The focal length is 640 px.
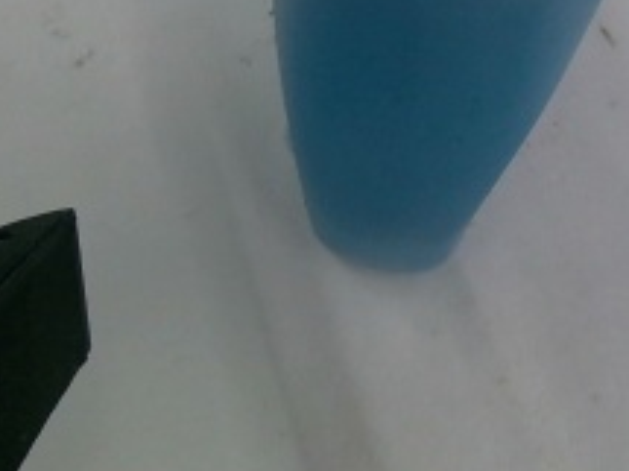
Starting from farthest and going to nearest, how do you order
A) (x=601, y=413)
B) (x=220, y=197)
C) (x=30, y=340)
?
(x=220, y=197)
(x=601, y=413)
(x=30, y=340)

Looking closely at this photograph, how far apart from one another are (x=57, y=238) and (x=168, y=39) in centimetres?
12.9

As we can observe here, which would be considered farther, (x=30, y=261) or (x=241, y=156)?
(x=241, y=156)

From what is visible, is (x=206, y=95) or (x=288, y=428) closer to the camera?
(x=288, y=428)

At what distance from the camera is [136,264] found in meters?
0.184

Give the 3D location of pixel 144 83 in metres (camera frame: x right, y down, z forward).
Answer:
(-0.053, -0.048, 0.197)

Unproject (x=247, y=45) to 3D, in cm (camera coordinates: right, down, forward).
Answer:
(-2.1, -6.0, 19.7)

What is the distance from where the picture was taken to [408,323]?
0.174m

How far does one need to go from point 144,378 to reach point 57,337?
0.093 meters

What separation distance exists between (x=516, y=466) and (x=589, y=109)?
0.102 m

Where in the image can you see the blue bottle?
(422, 68)

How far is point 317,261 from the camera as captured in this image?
0.591 ft

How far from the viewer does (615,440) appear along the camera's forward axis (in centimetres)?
16.4

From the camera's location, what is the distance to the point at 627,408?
6.51 inches

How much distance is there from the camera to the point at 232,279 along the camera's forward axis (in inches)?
7.11

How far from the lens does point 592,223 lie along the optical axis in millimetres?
177

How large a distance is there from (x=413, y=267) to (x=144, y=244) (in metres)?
0.077

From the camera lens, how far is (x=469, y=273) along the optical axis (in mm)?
176
